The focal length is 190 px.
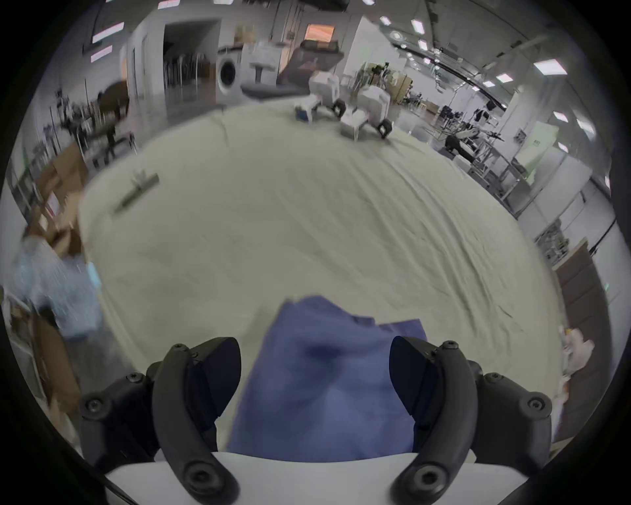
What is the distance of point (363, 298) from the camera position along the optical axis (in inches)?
8.69

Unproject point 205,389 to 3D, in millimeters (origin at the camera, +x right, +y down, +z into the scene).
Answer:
(-47, 59, 56)

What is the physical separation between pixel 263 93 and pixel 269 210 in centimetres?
128.7

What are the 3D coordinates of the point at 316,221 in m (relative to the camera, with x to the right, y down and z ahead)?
(0.002, -0.047, 0.277)

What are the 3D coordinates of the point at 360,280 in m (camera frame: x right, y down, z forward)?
(0.057, 0.035, 0.234)

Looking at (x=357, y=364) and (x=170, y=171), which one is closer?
(x=357, y=364)

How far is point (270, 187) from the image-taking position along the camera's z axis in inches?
11.93

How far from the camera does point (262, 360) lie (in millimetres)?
162

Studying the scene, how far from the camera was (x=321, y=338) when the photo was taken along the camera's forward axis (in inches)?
7.15

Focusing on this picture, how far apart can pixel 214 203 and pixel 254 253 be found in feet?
0.40

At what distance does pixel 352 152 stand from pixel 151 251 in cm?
48.3

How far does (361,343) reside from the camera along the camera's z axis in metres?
0.19

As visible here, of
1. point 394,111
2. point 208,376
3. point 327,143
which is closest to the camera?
point 208,376

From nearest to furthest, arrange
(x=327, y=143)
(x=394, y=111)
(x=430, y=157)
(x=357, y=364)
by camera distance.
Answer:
1. (x=357, y=364)
2. (x=327, y=143)
3. (x=430, y=157)
4. (x=394, y=111)

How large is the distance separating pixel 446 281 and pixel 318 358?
24.0 centimetres

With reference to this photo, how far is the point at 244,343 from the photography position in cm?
16.9

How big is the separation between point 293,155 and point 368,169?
17.6 centimetres

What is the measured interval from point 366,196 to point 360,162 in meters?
0.13

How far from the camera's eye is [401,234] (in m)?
0.30

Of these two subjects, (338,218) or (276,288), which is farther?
(338,218)

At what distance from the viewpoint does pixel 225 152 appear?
1.146 feet

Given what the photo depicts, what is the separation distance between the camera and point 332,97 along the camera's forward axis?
0.50 meters

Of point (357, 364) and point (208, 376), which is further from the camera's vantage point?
point (357, 364)
